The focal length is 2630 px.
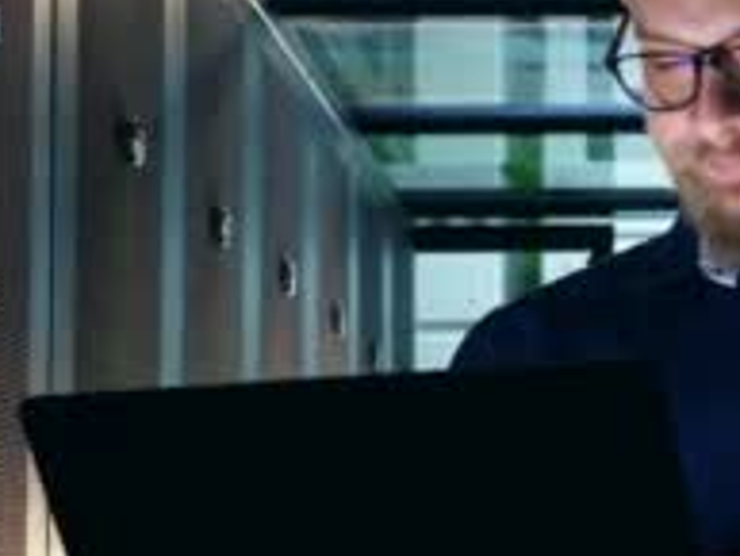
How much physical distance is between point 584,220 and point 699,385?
28.1 feet

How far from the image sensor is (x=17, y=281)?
4122 millimetres

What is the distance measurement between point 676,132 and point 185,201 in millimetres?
3910

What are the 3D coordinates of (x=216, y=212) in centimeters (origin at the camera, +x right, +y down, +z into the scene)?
(-35, -15, 623)

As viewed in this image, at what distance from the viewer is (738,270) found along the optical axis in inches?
78.5

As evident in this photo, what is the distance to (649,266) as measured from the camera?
2059 millimetres

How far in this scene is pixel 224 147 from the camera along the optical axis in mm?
6369

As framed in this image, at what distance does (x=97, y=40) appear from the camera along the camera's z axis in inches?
187

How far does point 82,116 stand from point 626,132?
441 centimetres

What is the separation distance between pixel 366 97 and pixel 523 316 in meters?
6.35

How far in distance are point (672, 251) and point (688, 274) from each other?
3 cm

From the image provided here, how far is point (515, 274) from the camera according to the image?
10826 millimetres

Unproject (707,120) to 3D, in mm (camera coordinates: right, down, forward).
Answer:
(245, -115, 1905)

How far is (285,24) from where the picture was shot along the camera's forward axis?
23.0 feet

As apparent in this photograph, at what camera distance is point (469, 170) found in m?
9.73

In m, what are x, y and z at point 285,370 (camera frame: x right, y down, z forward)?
(-0.24, 0.26, 7.51)

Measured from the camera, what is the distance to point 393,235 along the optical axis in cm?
1039
